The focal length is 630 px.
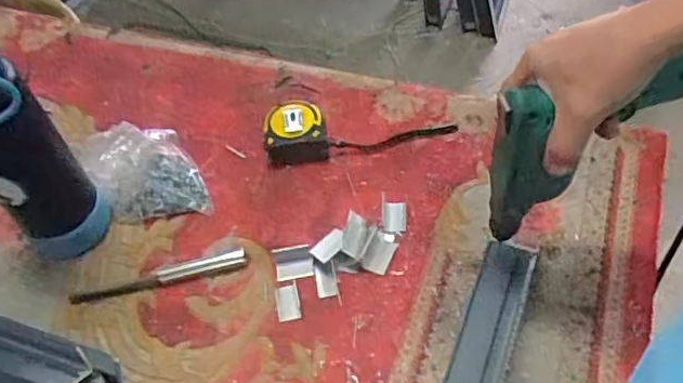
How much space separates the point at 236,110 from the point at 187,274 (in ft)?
0.812

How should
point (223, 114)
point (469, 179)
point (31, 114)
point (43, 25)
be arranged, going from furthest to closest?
point (43, 25) → point (223, 114) → point (469, 179) → point (31, 114)

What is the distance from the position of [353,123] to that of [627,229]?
1.121 ft

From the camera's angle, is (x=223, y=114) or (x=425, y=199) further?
(x=223, y=114)

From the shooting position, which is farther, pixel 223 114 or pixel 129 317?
pixel 223 114

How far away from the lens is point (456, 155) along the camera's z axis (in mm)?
763

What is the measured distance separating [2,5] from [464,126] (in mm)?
781

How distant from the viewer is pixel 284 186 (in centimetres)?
75.2

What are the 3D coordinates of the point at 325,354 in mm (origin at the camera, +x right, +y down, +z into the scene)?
(-16, 163, 630)

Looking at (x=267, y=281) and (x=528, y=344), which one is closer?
(x=528, y=344)

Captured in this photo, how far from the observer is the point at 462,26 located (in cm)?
216.7

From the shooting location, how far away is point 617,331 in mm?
605

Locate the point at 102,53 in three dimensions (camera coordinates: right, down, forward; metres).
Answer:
(-0.347, -0.200, 0.912)

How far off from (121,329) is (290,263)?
0.189m

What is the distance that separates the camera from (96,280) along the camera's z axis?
0.702 meters

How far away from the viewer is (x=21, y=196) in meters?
0.635

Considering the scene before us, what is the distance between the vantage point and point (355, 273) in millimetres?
677

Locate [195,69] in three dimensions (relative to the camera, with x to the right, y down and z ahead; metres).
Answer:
(-0.200, -0.167, 0.860)

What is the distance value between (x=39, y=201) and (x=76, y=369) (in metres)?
0.177

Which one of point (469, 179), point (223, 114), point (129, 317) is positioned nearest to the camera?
point (129, 317)

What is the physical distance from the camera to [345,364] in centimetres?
61.9

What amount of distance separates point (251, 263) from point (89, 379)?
0.198m

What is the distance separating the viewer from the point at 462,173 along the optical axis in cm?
75.0
